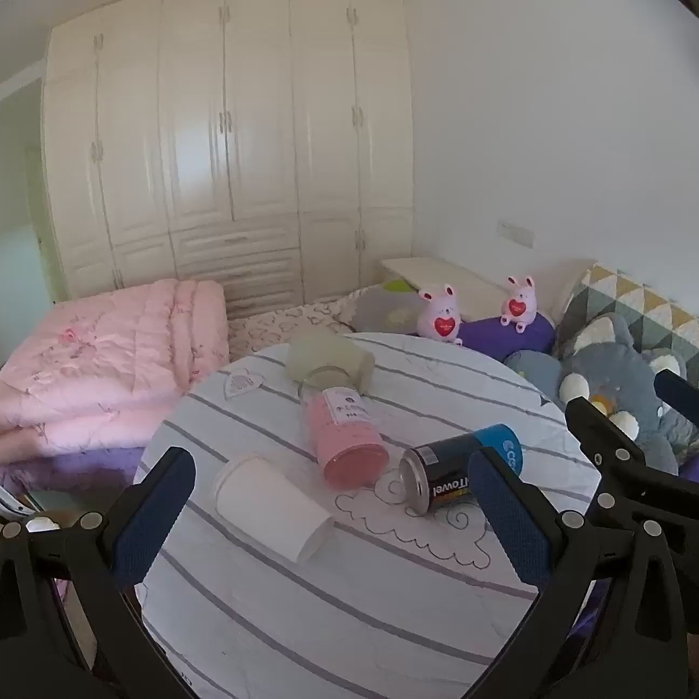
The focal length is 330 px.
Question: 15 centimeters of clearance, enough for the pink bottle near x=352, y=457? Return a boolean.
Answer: True

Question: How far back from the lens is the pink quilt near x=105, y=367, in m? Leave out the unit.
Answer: 0.791

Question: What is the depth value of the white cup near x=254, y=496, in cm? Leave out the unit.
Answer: 24.5

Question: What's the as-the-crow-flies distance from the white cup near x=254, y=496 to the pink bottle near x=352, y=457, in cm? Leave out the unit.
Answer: 9.5

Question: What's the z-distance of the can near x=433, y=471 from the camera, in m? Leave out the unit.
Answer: 0.255

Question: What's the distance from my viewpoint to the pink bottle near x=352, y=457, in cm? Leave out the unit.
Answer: 28.8

